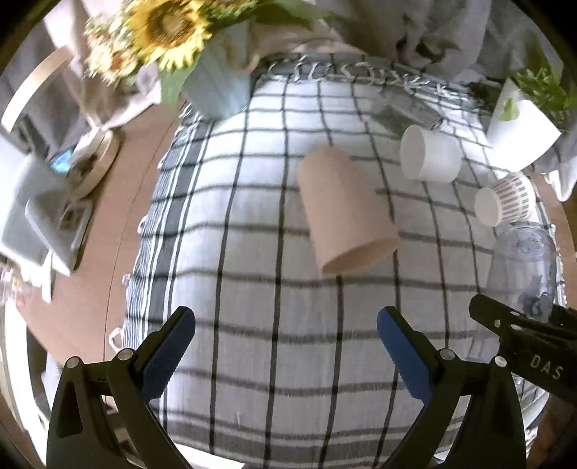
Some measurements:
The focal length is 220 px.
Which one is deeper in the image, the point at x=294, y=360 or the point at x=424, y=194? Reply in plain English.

Measured from the camera, the farther of the point at x=424, y=194 and the point at x=294, y=360 is the point at x=424, y=194.

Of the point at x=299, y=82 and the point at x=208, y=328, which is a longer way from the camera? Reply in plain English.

Of the point at x=299, y=82 and the point at x=208, y=328, the more distant from the viewpoint is the point at x=299, y=82.

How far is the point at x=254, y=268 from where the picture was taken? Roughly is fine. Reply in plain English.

The distance from the camera to the point at x=254, y=268 is 9 in.

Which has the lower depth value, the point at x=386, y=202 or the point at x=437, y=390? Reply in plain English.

Looking at the point at x=386, y=202 and the point at x=437, y=390, what sits nearer the lens is the point at x=437, y=390.

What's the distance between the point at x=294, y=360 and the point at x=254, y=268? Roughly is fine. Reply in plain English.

The distance separating the point at x=294, y=360 and the point at x=254, y=268 is roughly 4 in.

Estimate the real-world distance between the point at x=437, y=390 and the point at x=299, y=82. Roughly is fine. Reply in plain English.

A string stretched from the point at x=437, y=390 to the point at x=299, y=82 would measure 19 in.

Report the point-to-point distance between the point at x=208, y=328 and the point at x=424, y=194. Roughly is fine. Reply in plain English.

distance from the point at x=208, y=328 to the point at x=424, y=194 is roughly 12 in

